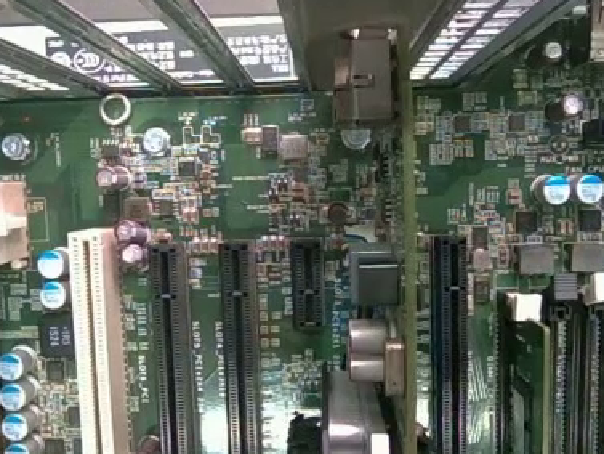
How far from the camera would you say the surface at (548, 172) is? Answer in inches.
Estimated at 7.2 in.
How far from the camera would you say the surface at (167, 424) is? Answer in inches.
Estimated at 7.4 in.
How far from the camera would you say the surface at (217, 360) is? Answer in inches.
Estimated at 7.4 in.
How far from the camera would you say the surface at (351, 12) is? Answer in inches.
Estimated at 4.2 in.
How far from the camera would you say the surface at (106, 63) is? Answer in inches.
Estimated at 5.8 in.
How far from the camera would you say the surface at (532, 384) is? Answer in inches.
Estimated at 6.4 in.
